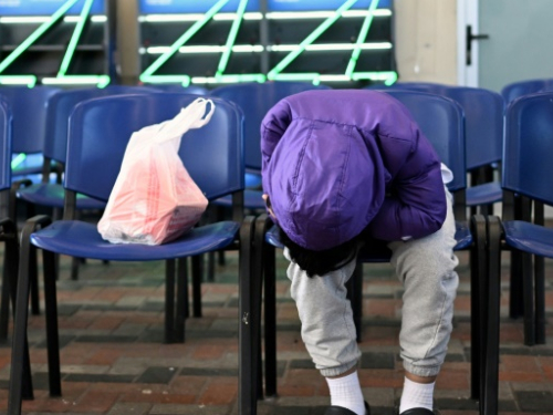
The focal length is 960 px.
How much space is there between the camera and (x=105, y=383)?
9.10 feet

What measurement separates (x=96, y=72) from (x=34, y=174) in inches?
96.3

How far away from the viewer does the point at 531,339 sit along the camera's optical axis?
306 centimetres

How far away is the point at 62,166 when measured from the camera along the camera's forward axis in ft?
13.7

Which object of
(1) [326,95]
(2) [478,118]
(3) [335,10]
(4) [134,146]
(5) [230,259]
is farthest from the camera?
(3) [335,10]

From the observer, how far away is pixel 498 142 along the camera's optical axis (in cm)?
370

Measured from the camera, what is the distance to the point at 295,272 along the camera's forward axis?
224 cm

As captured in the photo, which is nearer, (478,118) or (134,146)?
(134,146)

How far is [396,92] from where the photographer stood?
2.94 metres

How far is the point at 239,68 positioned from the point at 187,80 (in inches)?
15.0

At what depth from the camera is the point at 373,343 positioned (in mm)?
3140

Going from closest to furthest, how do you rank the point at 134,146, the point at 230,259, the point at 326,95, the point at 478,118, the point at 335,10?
the point at 326,95
the point at 134,146
the point at 478,118
the point at 230,259
the point at 335,10

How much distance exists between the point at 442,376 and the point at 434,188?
0.83m

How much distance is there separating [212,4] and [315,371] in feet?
13.8

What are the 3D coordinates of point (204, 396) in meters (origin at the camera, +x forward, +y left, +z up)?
(2.64, 0.20, -0.52)

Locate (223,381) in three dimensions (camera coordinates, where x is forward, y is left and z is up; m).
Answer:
(2.78, 0.15, -0.50)

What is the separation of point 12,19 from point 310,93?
5049mm

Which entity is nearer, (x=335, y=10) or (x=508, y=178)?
(x=508, y=178)

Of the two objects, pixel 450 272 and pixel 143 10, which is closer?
pixel 450 272

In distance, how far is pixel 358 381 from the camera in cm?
249

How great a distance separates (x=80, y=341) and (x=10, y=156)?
2.56 feet

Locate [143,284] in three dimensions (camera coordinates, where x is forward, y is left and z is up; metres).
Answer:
(4.23, 0.58, -0.34)

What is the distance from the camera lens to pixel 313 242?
79.9 inches
